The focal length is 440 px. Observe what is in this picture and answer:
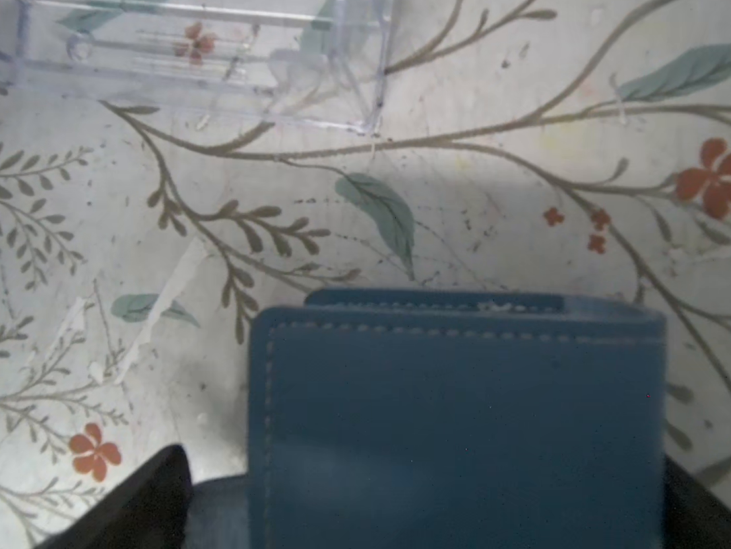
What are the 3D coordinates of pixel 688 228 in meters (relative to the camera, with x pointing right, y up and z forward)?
(0.070, 0.009, 0.088)

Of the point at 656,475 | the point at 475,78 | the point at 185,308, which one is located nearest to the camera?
the point at 656,475

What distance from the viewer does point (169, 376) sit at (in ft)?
0.403

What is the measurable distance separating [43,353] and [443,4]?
13.4 centimetres

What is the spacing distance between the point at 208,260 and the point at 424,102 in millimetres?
65

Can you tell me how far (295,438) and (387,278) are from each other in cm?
3.9

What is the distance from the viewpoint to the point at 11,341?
0.134 metres

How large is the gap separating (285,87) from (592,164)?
0.074 metres

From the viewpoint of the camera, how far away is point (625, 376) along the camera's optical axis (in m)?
0.070

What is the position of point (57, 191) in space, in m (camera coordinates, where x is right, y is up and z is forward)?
(-0.081, 0.022, 0.126)

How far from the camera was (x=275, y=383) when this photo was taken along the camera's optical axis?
3.18 inches

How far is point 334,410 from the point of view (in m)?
0.079

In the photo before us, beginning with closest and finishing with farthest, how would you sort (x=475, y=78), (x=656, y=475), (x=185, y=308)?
1. (x=656, y=475)
2. (x=475, y=78)
3. (x=185, y=308)

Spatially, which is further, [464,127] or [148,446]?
[148,446]

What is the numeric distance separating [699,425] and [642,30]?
0.080 metres

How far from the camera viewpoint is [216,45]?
0.362 feet

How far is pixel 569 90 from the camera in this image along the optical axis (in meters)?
0.091

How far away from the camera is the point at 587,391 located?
0.234ft

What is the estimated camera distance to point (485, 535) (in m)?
0.076

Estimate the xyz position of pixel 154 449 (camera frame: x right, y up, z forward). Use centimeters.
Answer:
(-5.3, -4.1, 12.6)

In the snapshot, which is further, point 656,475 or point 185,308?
point 185,308

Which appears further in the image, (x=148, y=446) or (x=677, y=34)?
(x=148, y=446)

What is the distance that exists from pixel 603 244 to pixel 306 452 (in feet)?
0.235
